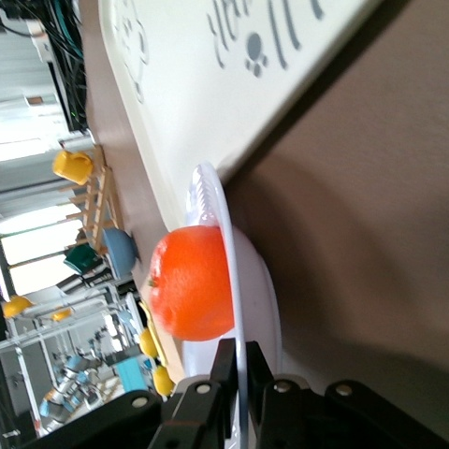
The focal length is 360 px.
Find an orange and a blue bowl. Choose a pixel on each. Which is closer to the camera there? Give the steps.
Orange: pixel (192, 296), depth ≈ 18.4 cm
Blue bowl: pixel (121, 245), depth ≈ 89.2 cm
Comparison: 18.4 < 89.2
Closer to the camera: orange
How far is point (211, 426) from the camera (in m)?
0.098
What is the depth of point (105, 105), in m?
0.675
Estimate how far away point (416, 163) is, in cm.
11.2
